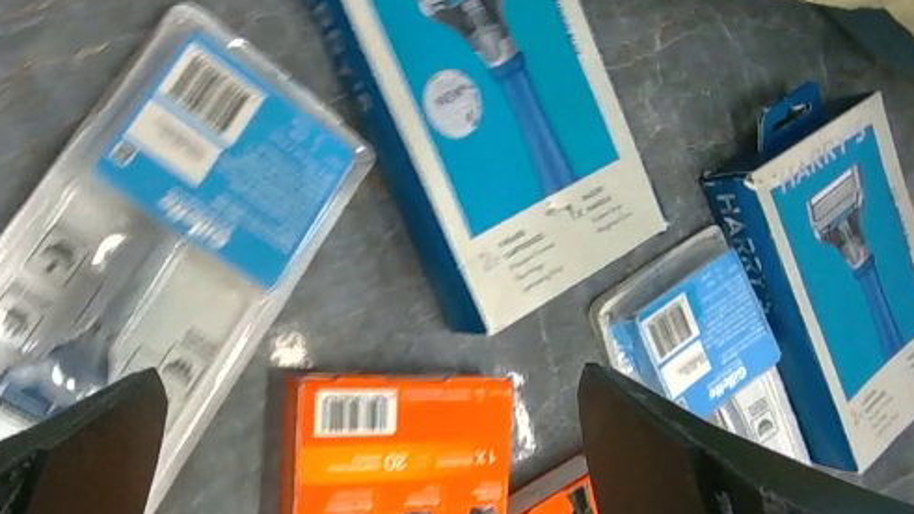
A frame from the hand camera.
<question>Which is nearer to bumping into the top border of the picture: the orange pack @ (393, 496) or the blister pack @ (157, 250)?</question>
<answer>the blister pack</answer>
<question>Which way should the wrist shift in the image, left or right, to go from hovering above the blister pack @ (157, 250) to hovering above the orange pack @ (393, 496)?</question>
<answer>right</answer>
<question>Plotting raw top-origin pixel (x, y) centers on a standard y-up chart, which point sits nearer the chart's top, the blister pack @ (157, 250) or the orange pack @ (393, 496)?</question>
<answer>the orange pack</answer>
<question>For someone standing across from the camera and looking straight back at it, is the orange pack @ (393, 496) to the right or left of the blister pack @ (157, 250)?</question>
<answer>left</answer>
